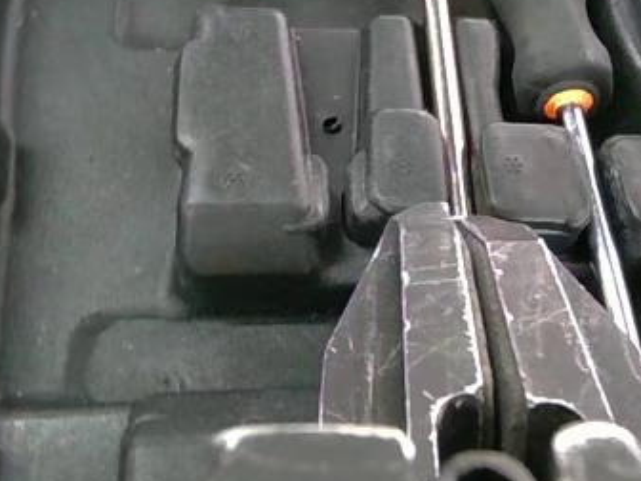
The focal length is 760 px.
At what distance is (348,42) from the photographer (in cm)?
13.9

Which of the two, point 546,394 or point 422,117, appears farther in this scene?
point 422,117

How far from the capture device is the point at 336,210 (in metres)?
0.122

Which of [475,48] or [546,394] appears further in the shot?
[475,48]

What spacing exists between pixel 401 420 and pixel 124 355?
0.068 meters

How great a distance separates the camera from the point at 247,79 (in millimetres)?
124

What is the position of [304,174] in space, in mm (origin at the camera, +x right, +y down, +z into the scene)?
(-2, -10, 117)

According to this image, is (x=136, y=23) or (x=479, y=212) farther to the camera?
(x=136, y=23)

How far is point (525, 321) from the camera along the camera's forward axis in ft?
0.226

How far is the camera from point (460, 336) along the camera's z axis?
0.067 metres

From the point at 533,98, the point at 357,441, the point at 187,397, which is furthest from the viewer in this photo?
the point at 533,98

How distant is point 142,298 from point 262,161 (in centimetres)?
2.9

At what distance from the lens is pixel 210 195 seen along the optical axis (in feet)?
0.376

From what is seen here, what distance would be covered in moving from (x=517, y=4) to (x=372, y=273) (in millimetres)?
75

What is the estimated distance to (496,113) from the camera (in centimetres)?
12.9

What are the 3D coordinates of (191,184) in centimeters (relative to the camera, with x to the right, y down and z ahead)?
(-1.9, -0.9, 11.5)

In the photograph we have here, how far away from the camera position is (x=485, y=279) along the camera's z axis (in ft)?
0.250

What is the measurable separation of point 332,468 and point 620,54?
0.112m

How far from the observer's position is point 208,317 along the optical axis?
0.401ft

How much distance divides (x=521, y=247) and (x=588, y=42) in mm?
64

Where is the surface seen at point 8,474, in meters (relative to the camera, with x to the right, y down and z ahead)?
(-0.040, 0.030, 0.103)

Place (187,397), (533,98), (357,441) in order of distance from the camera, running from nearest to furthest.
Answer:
(357,441) < (187,397) < (533,98)

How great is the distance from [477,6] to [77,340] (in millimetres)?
95
